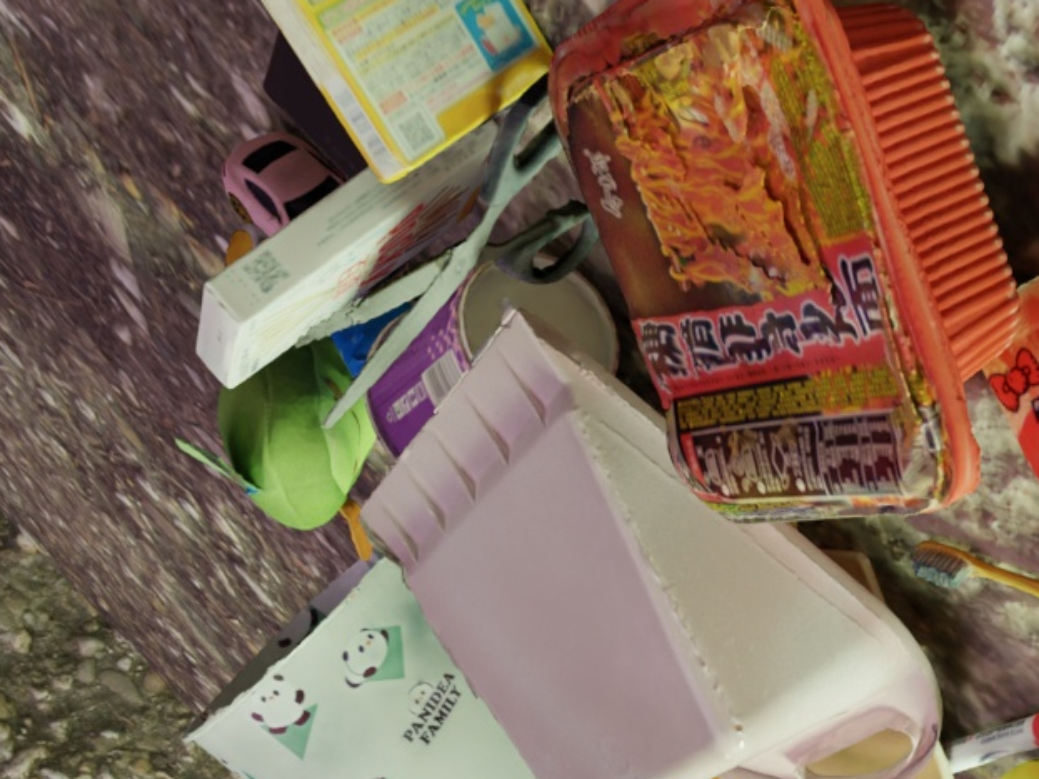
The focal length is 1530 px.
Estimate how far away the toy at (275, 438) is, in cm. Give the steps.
Edges: (308, 344), (308, 530)
Real size across the line of sight ≈ 11.5 cm
Size in the image = 530 - 344 = 186 px
Distance = focal length * real size / size in the image = 1530 * 11.5 / 186 = 94.6 cm
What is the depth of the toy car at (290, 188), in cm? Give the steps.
Edges: (225, 259), (341, 172)
Real size across the line of sight ≈ 7.9 cm
Size in the image = sqrt((341 - 225)^2 + (259 - 172)^2) = 145 px
Distance = focal length * real size / size in the image = 1530 * 7.9 / 145 = 83.4 cm
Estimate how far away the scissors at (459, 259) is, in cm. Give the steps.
Edges: (540, 88), (323, 427)
Real size across the line of sight ≈ 16.6 cm
Size in the image = sqrt((540 - 323)^2 + (427 - 88)^2) = 403 px
Distance = focal length * real size / size in the image = 1530 * 16.6 / 403 = 63.0 cm
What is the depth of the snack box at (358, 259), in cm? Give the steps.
Edges: (194, 349), (496, 131)
Real size across the line of sight ≈ 17.1 cm
Size in the image = sqrt((496 - 194)^2 + (349 - 131)^2) = 372 px
Distance = focal length * real size / size in the image = 1530 * 17.1 / 372 = 70.3 cm
